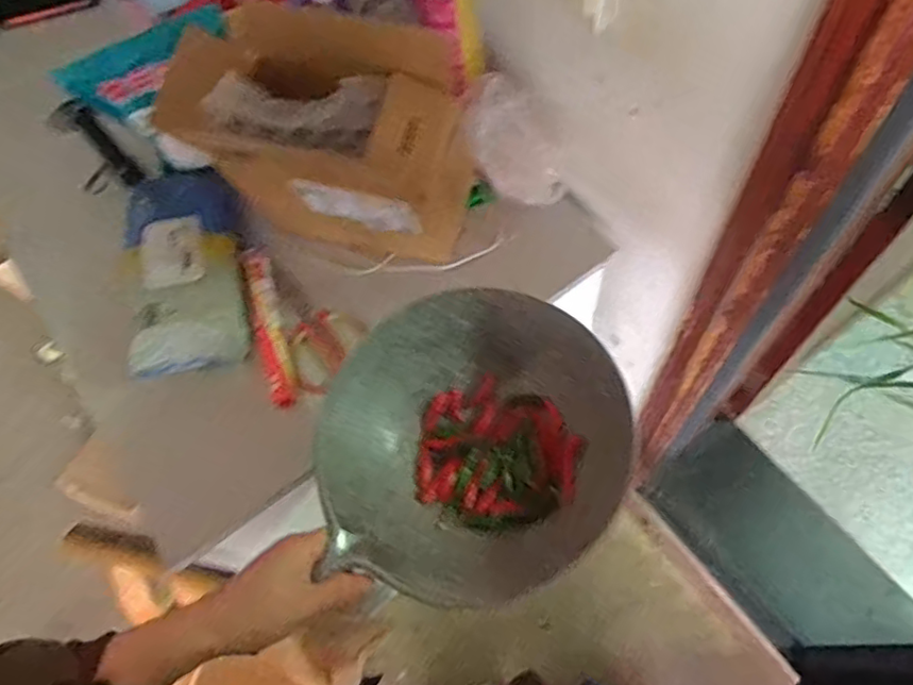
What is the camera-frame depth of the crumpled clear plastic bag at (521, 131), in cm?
75.7
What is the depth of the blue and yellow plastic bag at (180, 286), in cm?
74.3
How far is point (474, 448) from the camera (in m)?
0.474
